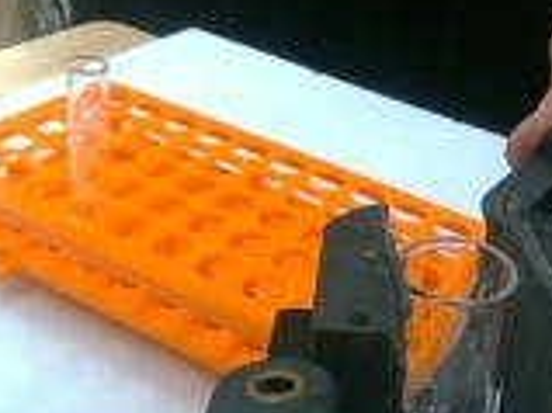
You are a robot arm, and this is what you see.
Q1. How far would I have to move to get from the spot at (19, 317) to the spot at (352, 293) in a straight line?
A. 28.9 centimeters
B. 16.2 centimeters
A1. A

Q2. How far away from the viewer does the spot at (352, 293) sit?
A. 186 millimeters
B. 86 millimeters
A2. B

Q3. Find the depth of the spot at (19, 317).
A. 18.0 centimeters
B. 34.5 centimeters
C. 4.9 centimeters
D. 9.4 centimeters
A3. B

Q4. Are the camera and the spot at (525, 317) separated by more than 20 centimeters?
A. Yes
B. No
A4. B

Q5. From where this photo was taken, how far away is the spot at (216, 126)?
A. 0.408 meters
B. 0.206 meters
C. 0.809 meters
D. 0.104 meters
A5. A

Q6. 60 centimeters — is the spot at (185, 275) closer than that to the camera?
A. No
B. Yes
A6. B

